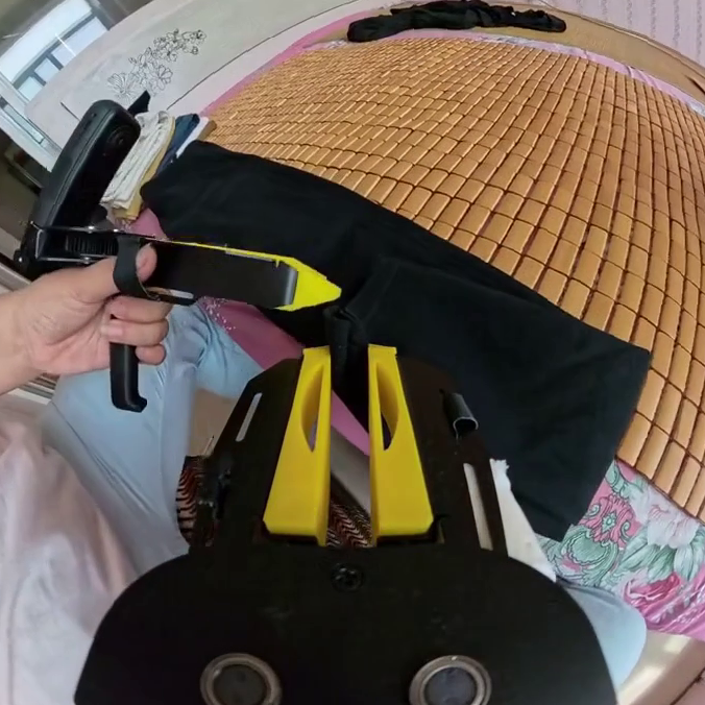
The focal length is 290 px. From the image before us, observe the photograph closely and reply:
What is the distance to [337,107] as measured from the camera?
1.351ft

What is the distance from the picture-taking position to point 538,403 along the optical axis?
0.585 feet

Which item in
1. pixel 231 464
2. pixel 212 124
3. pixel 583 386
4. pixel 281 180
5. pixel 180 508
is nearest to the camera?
pixel 231 464

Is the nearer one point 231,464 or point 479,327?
point 231,464

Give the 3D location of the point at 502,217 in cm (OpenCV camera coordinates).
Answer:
(14.1, -12.6, 23.7)

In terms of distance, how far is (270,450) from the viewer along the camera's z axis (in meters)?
0.074

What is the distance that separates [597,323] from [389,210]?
0.216 metres

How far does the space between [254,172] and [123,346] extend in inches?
12.78

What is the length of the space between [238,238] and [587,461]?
39.3cm

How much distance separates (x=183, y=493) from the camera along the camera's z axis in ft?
0.838

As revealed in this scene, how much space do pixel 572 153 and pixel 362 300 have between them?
315mm

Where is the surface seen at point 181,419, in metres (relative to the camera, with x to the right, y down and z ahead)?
(-0.193, 0.077, 0.294)

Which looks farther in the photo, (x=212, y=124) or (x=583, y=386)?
(x=212, y=124)

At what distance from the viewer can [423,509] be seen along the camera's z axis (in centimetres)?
6.1

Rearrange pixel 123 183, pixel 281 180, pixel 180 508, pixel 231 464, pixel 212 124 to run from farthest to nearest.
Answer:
pixel 212 124
pixel 123 183
pixel 281 180
pixel 180 508
pixel 231 464

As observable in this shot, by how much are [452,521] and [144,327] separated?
7.66 inches

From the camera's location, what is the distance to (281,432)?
0.258 feet

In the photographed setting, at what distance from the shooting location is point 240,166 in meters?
0.379

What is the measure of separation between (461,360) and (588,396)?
0.323 feet

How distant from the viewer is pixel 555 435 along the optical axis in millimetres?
166

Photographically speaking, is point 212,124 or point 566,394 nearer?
point 566,394

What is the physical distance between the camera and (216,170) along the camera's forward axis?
0.391 m

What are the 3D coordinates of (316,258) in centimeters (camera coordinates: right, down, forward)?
(-3.5, -9.2, 27.6)
